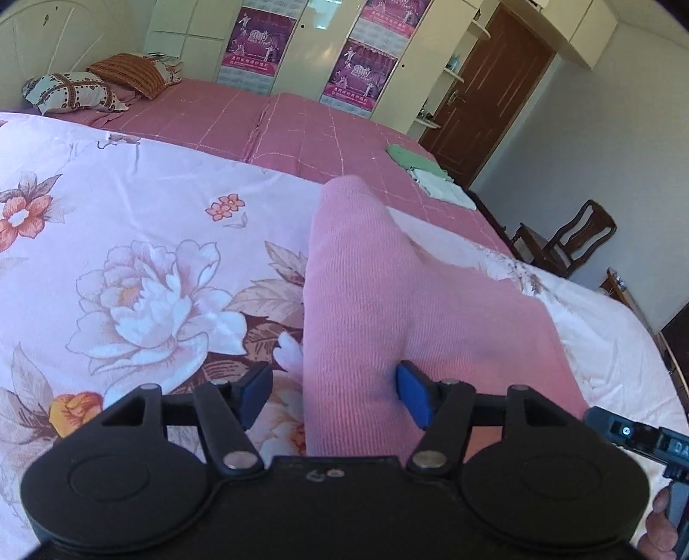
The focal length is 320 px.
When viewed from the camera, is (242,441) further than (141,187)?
No

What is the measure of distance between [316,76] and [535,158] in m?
2.190

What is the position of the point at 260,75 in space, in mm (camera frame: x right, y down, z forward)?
(-523, -1519, 1814)

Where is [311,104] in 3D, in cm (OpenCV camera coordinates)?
(-12.9, -102.6, 152.5)

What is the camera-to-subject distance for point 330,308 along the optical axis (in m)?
0.159

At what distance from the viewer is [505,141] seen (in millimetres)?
2809

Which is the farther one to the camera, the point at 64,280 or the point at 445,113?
the point at 445,113

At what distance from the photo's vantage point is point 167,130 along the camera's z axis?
89.9cm

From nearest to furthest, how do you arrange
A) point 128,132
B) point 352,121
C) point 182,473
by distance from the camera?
point 182,473 < point 128,132 < point 352,121

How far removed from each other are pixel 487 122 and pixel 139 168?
3.378 metres

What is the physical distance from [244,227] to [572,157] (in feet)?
10.160

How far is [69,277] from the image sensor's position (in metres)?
0.144

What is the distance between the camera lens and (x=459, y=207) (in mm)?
1231

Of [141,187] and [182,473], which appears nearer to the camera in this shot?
[182,473]

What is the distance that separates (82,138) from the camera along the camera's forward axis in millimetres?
215

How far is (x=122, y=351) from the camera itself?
13.7 cm

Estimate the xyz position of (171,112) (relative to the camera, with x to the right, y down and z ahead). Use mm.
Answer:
(-660, -728, 1015)

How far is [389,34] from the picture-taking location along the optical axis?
1.665 metres

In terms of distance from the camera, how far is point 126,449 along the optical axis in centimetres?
5.5

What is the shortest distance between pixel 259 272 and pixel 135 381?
0.108m

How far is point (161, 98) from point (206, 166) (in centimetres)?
131.0

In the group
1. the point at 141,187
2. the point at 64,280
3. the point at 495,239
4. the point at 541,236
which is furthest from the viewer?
the point at 541,236

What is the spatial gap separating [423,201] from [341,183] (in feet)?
3.185
